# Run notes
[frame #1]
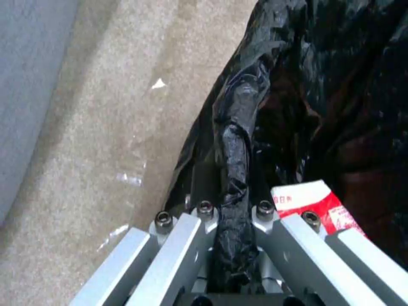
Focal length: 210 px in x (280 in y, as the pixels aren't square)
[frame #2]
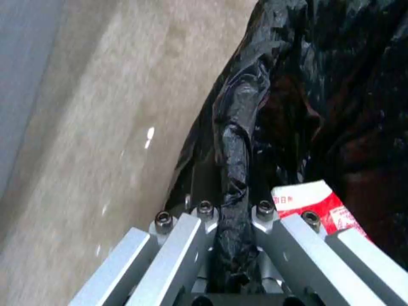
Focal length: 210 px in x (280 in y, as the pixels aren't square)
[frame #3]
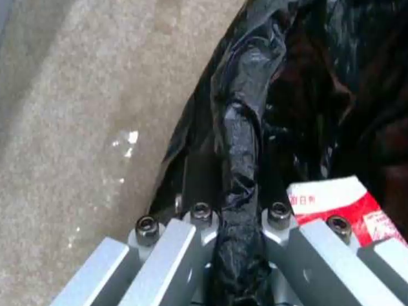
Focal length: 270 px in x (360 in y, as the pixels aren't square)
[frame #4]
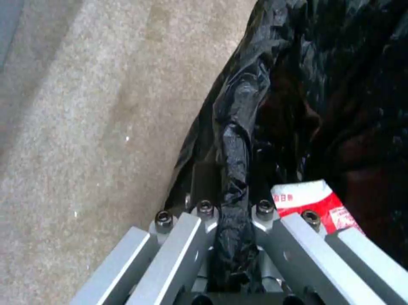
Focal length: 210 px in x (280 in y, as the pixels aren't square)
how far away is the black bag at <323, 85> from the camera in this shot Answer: 19.3 cm
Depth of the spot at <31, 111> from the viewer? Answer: 32.8 cm
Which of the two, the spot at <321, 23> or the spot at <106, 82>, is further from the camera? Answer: The spot at <106, 82>
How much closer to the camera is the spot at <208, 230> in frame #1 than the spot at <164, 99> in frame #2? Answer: 35.0 cm
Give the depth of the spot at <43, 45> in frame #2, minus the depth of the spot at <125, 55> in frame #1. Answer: -8.2 cm
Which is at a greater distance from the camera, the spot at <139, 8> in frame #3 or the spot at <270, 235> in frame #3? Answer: The spot at <139, 8> in frame #3
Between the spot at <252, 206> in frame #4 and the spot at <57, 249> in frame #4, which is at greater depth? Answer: The spot at <57, 249> in frame #4
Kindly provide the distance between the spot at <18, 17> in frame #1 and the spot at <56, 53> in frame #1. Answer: 11.3 cm
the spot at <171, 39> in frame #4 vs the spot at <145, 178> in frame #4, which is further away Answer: The spot at <171, 39> in frame #4
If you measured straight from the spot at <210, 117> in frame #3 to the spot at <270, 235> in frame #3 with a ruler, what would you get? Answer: 4.8 cm
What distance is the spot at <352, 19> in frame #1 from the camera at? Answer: 16.0 cm
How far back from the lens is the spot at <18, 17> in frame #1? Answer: 25.0 cm
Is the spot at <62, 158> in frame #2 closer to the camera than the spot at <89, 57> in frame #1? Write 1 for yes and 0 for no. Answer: 1
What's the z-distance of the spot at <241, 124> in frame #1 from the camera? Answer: 11.0 cm
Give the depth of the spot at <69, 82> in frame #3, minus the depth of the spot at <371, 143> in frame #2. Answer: 19.5 cm
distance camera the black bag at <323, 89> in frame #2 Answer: 19.4 cm
